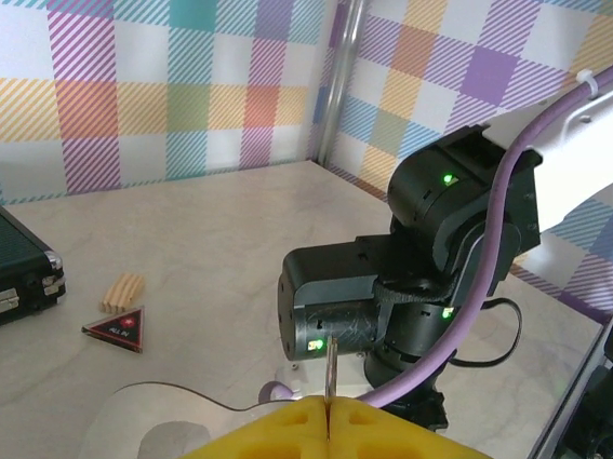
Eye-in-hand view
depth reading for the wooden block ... 0.485 meters.
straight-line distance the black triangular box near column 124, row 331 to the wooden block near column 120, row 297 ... 0.050 meters.
